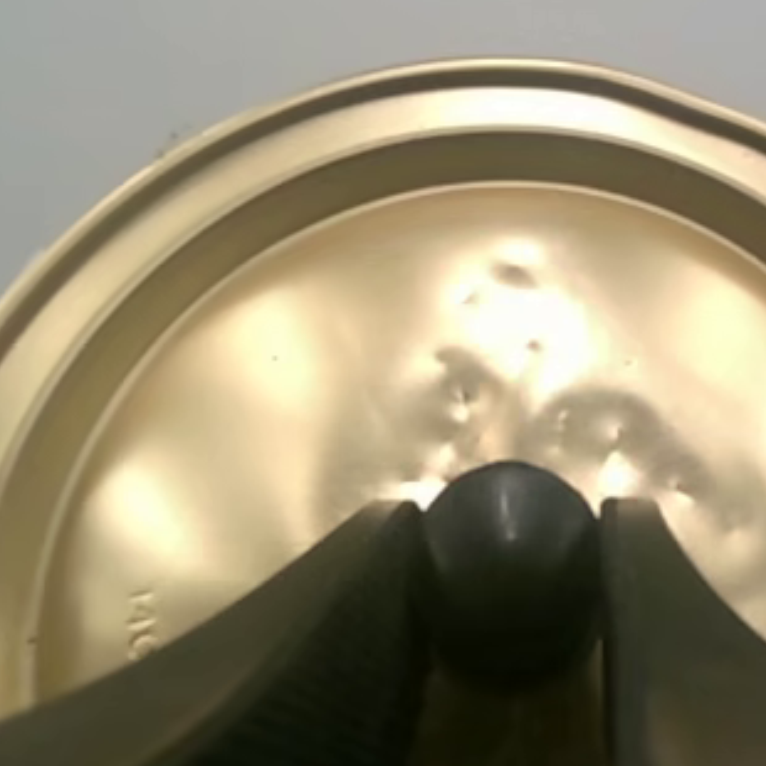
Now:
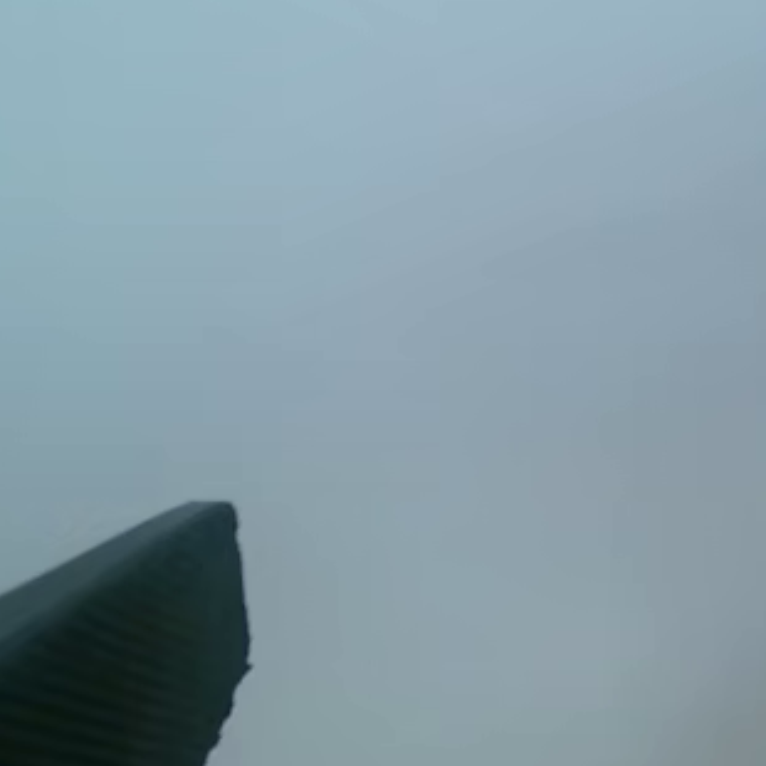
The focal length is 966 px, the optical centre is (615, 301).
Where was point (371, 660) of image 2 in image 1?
out of view
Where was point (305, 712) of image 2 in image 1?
out of view
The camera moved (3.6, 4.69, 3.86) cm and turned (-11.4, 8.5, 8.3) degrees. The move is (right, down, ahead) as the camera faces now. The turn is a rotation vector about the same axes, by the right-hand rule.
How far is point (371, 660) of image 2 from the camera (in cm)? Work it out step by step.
In image 1: out of view, so can't triangulate
Estimated depth ≈ 38.7 cm
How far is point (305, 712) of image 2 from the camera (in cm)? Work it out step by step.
In image 1: out of view, so can't triangulate
Estimated depth ≈ 38.7 cm
